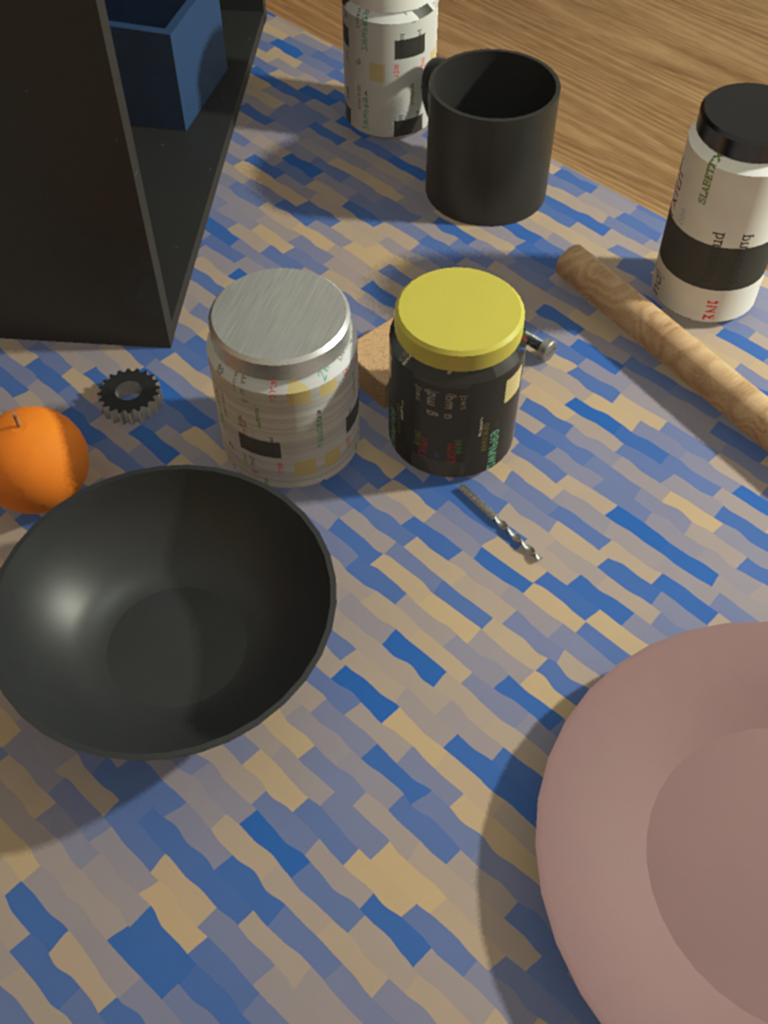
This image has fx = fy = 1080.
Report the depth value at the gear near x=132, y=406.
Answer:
65.9 cm
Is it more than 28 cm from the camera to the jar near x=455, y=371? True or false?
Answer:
true
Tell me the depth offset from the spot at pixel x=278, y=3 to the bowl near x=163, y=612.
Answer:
-173.5 cm
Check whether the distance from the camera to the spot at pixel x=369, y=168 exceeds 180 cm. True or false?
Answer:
false
